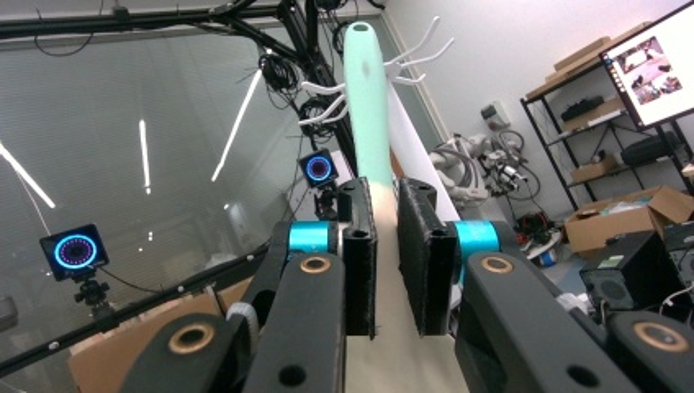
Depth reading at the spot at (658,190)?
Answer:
Approximately 218 cm.
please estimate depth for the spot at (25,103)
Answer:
Approximately 251 cm.
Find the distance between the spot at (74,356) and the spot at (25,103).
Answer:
My estimate is 197 cm.
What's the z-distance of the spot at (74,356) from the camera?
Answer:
Depth: 158 cm.
